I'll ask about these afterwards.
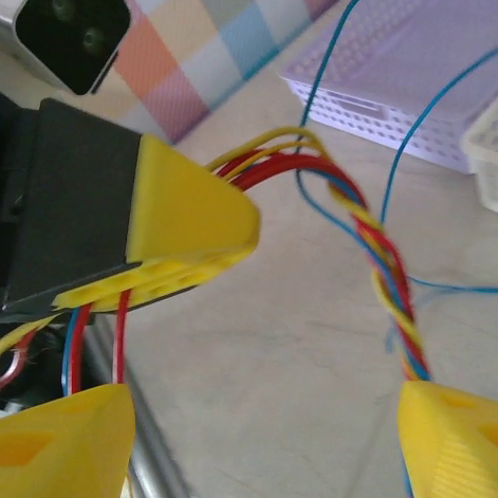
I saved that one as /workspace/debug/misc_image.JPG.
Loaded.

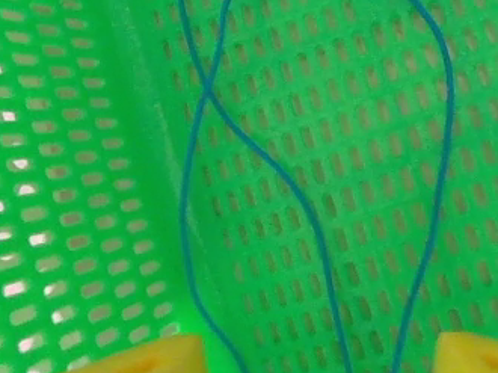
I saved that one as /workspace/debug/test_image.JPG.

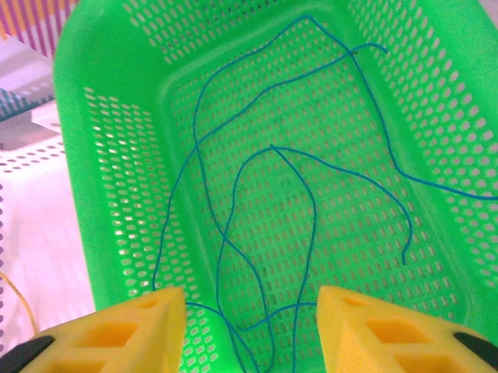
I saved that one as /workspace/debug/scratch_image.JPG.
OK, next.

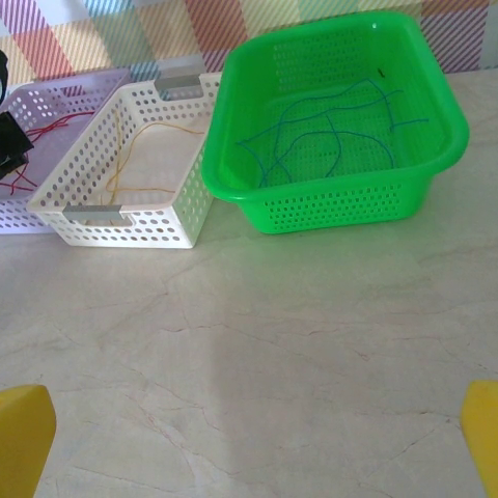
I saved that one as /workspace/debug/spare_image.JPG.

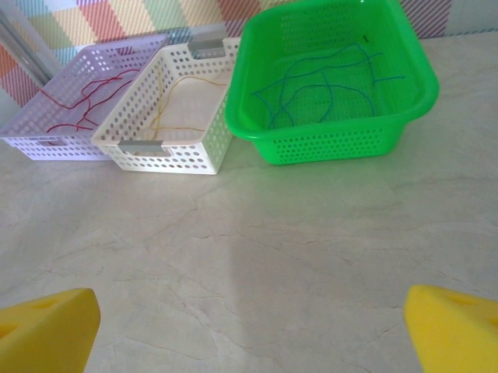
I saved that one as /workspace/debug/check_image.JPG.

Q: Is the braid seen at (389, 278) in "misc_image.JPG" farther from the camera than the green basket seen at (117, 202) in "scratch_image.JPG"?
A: No.
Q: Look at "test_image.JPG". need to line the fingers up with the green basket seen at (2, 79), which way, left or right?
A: Left.
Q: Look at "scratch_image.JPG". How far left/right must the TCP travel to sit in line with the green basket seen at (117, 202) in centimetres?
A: 9.8cm to the left.
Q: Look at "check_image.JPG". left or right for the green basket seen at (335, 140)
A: Right.
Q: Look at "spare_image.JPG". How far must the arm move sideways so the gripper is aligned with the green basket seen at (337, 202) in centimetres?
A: 8.6cm to the right.
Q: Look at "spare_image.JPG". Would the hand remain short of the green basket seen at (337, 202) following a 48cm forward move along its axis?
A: No.
